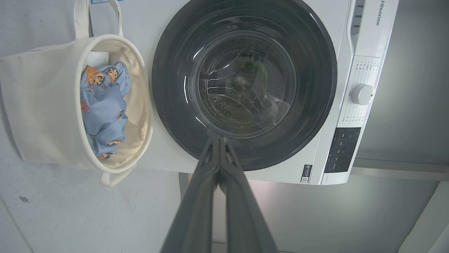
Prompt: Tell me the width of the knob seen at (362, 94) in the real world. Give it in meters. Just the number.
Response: 0.054

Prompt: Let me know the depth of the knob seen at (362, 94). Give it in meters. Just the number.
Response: 0.450

